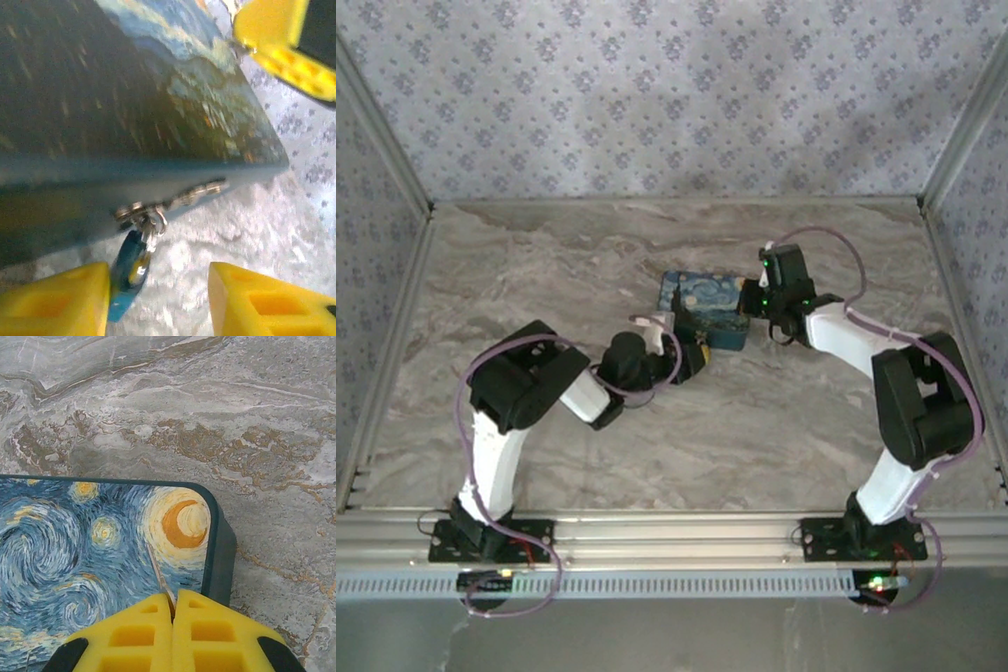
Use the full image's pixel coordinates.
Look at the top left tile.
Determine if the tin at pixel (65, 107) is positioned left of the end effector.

Yes

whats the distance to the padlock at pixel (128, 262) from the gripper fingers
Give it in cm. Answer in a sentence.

The separation between the fingertips and the padlock at pixel (128, 262) measures 1.7 cm.

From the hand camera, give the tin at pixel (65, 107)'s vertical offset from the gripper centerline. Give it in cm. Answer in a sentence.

The up/down offset of the tin at pixel (65, 107) from the tool axis, in the tool frame, is 6.0 cm up.

